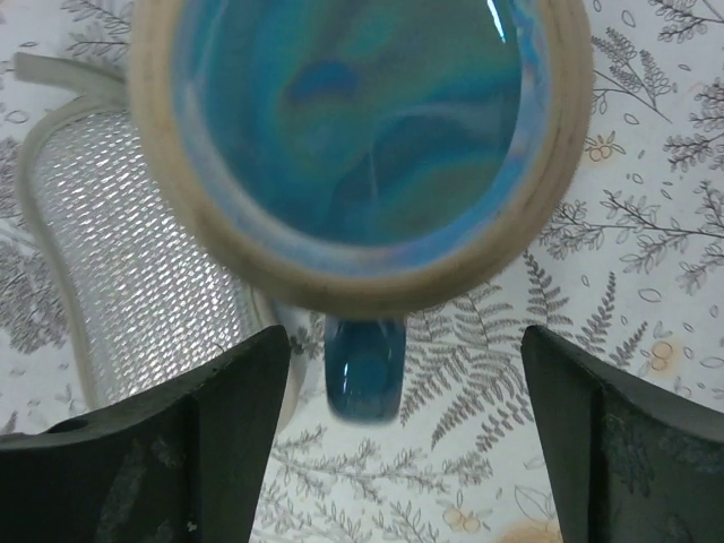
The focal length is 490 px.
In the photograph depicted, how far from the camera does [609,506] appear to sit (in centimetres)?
8.3

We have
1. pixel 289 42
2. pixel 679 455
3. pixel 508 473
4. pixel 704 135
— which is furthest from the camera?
pixel 508 473

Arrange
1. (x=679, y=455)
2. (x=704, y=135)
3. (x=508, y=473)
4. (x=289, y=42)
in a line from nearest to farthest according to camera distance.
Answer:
(x=679, y=455), (x=289, y=42), (x=704, y=135), (x=508, y=473)

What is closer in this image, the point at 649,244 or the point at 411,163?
the point at 411,163

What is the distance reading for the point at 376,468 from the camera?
22.9 cm

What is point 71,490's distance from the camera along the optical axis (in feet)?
0.191

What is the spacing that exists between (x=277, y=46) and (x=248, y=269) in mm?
39

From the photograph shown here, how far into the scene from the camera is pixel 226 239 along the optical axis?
9.2 centimetres

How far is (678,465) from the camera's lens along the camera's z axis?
0.200ft

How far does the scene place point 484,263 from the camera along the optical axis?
90mm

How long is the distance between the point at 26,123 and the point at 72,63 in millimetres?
31

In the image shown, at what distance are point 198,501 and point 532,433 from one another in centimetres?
17.1

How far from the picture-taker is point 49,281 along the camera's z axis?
221 mm

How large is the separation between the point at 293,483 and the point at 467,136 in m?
0.201

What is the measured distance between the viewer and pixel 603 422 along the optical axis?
8.6 cm

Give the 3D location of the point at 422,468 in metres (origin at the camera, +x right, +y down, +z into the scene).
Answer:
(0.029, 0.093, 0.227)

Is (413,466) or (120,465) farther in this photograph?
(413,466)

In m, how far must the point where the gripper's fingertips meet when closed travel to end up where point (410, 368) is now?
0.072

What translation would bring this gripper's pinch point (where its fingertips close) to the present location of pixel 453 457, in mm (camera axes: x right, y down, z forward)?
(30, 67, 76)

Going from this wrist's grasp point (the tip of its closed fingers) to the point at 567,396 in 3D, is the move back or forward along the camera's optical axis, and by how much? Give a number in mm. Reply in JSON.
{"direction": "back", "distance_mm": 43}

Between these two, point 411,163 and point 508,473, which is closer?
point 411,163

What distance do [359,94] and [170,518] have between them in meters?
0.076

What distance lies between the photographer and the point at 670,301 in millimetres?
199

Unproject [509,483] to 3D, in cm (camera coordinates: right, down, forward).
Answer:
(7.0, 10.1, 22.5)

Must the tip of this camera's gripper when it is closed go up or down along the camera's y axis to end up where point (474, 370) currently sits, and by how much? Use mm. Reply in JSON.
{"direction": "down", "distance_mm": 24}

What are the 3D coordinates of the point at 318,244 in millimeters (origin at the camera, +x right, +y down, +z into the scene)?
(-8, -5, 90)
